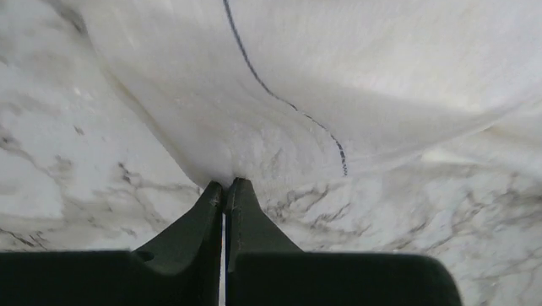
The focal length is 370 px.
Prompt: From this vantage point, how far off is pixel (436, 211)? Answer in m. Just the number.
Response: 0.316

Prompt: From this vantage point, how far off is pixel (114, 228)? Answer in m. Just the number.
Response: 0.247

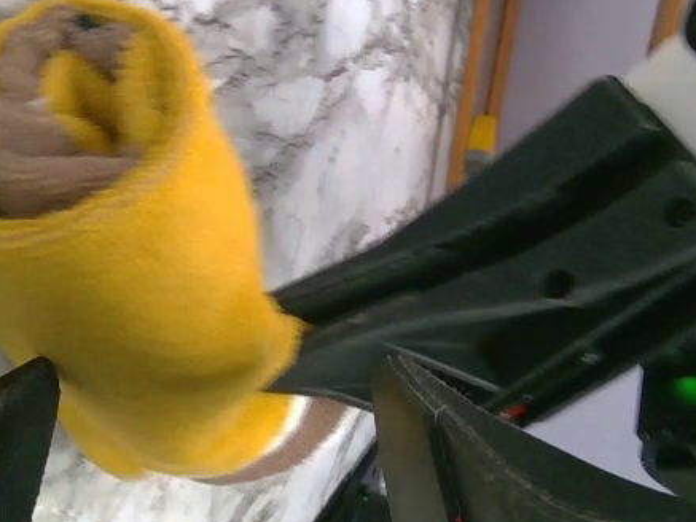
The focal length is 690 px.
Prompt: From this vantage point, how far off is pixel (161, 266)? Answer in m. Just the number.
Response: 0.121

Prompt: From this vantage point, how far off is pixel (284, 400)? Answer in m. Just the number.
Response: 0.183

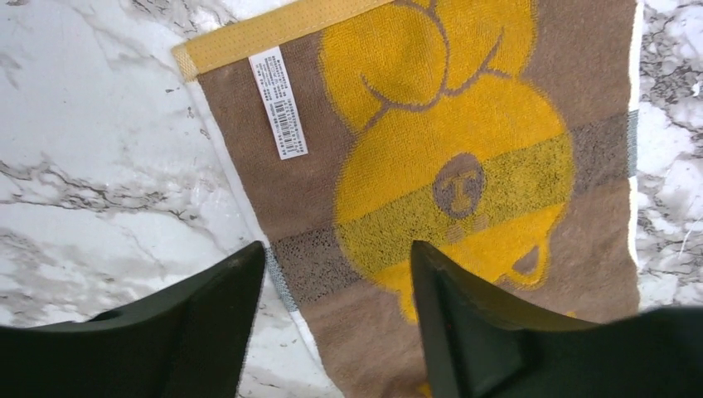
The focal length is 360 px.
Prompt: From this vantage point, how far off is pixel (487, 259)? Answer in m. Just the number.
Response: 0.247

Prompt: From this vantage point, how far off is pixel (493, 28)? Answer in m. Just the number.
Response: 0.196

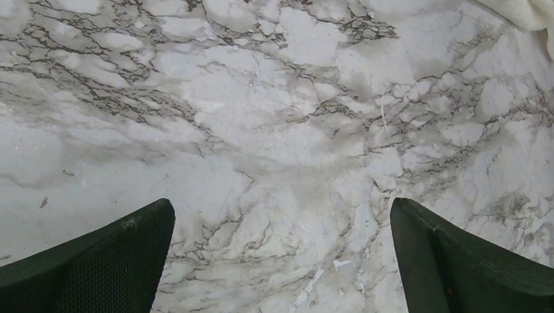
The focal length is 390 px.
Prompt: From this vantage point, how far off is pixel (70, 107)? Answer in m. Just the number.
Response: 0.225

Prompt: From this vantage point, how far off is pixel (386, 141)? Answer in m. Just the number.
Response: 0.351

